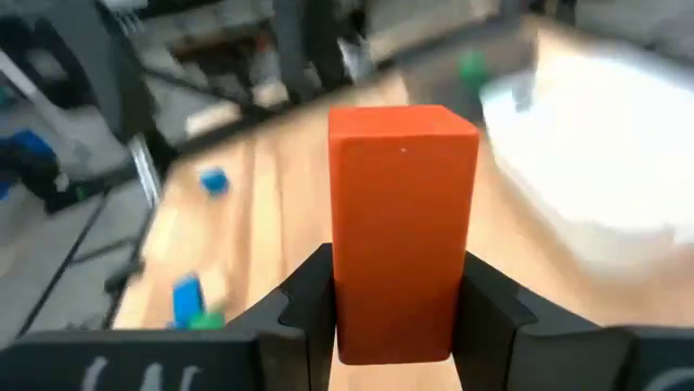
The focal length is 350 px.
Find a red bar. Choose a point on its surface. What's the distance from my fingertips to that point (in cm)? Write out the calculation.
Where the fingertips would meet: pixel (382, 256), depth ≈ 10.9 cm
Red bar: pixel (403, 217), depth ≈ 7.1 cm
Forward = object depth - fingertip depth = 7.1 - 10.9 = -3.8 cm
Right of the fingertips ≈ 0.1 cm
Down from the fingertips ≈ -1.4 cm
Distance = sqrt(forward^2 + right^2 + down^2) = sqrt((-3.8)^2 + 0.1^2 + (-1.4)^2) = 4.1 cm
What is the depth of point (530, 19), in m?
0.599
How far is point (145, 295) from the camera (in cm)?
43.4
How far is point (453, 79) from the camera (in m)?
0.406
